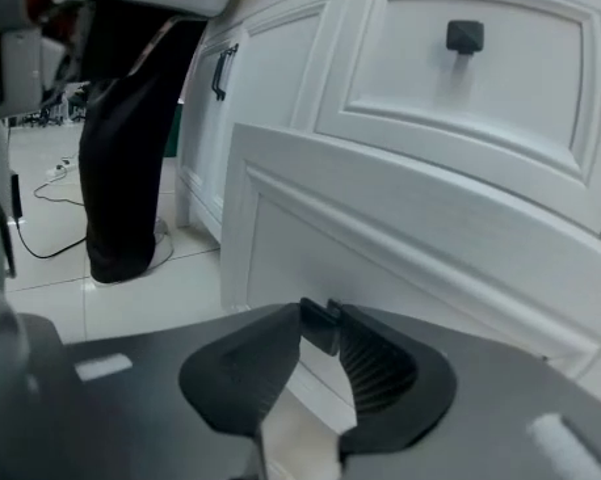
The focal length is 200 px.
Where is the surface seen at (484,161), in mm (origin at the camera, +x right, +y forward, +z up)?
(139, 105, 54)

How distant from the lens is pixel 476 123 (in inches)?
3.89

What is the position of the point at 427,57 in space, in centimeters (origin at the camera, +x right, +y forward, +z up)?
(10.6, 10.3, 15.2)

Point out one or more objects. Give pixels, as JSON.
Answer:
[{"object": "black square knob", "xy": [463, 36]}]

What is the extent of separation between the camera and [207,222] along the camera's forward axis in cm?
52.0

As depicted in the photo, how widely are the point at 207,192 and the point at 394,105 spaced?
1.563ft

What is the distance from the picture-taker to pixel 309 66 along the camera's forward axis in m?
0.186

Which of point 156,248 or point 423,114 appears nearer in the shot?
point 423,114

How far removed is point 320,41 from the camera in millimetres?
163

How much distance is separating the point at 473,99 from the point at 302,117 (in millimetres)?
185

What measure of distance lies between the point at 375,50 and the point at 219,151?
1.218 ft

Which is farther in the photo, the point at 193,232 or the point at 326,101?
the point at 193,232

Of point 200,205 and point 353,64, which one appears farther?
point 200,205

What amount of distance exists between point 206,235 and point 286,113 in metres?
0.668

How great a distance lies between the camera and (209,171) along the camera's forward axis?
1.514 ft

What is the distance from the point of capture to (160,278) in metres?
0.547

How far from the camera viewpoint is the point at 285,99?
22.9cm

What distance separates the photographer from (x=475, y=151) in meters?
0.106
